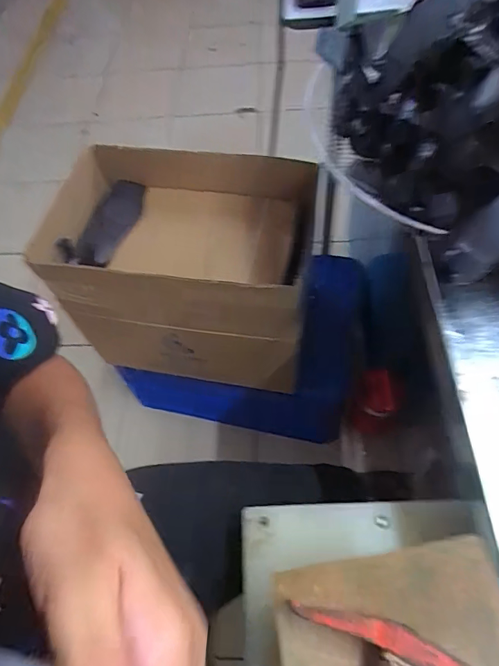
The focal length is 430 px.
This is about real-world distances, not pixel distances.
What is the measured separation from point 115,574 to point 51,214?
2.023 meters

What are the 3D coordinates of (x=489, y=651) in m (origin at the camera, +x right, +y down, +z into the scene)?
(0.148, 0.196, 0.268)

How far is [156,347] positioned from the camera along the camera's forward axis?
85.9 centimetres

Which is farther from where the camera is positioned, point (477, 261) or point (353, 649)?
point (477, 261)

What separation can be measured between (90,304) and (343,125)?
500 millimetres

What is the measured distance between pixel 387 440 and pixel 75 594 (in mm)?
1079

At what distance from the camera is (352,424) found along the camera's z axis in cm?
115.0

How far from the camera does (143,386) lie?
3.479ft

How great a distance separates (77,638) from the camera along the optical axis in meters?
0.143

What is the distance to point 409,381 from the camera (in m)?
1.034

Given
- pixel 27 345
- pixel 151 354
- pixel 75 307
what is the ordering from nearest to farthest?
pixel 27 345, pixel 75 307, pixel 151 354

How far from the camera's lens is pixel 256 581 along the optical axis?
42.5 cm

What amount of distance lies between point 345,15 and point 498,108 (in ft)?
1.757

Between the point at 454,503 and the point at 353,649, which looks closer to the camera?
the point at 353,649

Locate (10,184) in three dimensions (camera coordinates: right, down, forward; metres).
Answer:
(-1.004, -0.620, 1.822)

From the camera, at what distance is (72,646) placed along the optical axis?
5.56 inches

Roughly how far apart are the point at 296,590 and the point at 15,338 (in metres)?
0.269

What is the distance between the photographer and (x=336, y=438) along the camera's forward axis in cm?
113.9

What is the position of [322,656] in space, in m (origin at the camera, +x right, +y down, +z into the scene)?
(0.046, 0.206, 0.276)

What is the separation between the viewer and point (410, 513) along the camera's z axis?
17.58 inches

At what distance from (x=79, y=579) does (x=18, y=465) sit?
18.8 cm

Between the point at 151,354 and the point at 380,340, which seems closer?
the point at 151,354

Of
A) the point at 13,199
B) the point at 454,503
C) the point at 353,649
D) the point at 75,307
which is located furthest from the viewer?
the point at 13,199
